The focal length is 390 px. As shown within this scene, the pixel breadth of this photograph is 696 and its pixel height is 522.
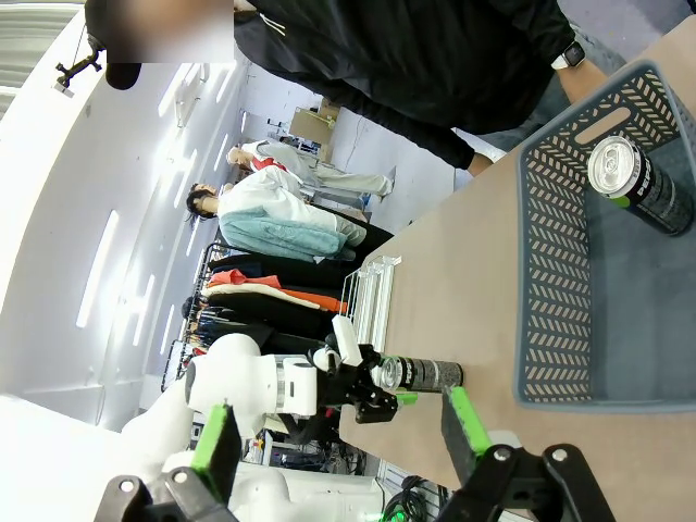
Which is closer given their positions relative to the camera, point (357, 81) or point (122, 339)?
point (357, 81)

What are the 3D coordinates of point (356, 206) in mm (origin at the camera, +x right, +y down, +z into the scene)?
(68, -581, 3623)

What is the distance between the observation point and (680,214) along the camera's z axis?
0.291 meters

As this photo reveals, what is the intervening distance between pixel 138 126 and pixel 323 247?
2386 mm

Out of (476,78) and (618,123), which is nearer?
(618,123)

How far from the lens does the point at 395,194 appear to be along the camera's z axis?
320.3 centimetres

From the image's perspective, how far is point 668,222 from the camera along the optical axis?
0.981 feet

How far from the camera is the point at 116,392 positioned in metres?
3.600

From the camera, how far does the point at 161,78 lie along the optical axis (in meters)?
3.252

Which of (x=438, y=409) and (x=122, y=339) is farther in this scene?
(x=122, y=339)

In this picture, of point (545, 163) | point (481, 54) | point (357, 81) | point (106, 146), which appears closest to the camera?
point (545, 163)

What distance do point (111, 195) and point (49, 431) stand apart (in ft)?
7.016

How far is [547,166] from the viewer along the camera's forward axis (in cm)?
43.7

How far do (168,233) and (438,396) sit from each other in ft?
14.490

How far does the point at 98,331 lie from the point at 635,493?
3.891 m

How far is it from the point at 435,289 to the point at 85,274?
3100mm

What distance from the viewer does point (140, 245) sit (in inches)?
146.36

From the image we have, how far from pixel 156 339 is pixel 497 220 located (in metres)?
4.870

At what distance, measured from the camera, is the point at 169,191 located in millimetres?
4149

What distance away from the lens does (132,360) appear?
3948 mm

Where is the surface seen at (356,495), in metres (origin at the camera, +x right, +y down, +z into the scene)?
(0.020, 0.611, 0.942)

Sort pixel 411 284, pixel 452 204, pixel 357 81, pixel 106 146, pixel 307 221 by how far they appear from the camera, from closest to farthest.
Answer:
pixel 357 81, pixel 452 204, pixel 411 284, pixel 307 221, pixel 106 146

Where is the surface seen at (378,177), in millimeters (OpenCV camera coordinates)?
(265, -796, 3382)
